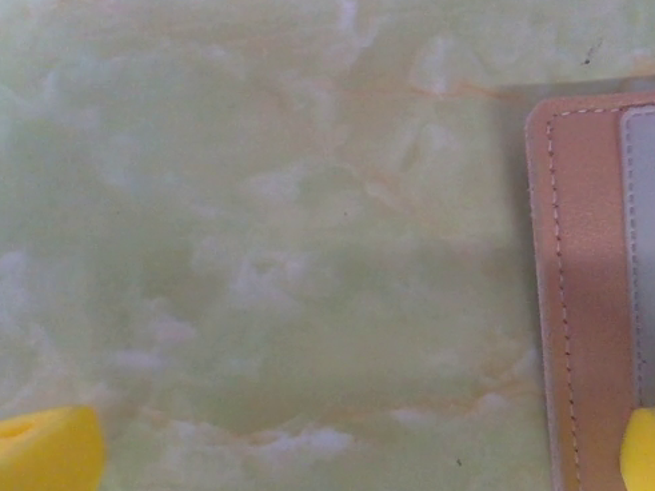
What distance is there between the spot at 264,223 and the spot at 251,303 (centimeters)? Leave out the unit. 1.5
What depth would a depth sensor at the camera report for the spot at 251,303 (centimeters)? Leave out the unit. 10.0
I'd like the distance from the camera to the spot at 132,219. Measure in centimeters. Leave out the unit. 10.2
